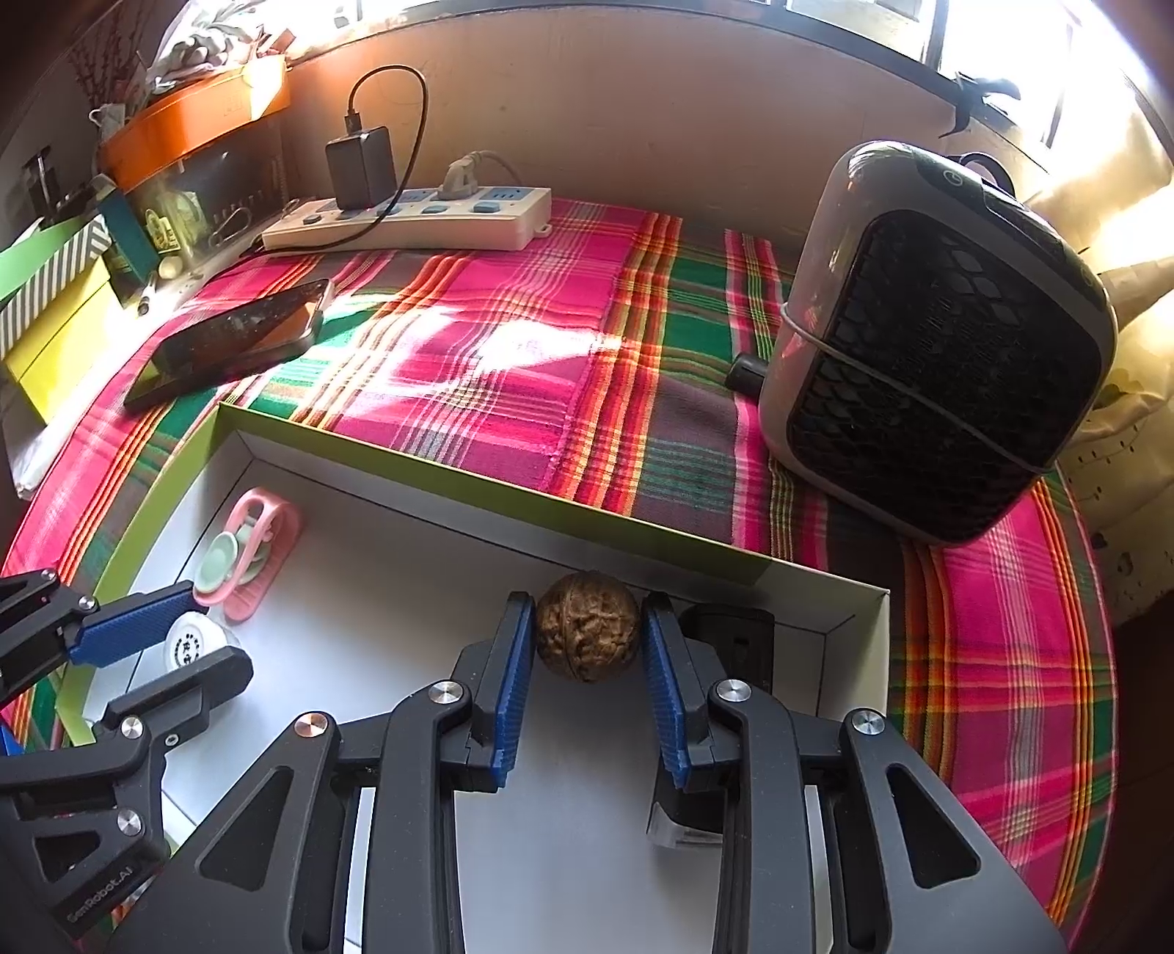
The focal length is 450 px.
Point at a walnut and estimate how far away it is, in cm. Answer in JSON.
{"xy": [588, 617], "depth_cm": 10.8}
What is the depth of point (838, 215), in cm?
9.7
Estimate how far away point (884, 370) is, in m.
0.11
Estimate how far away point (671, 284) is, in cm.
25.3
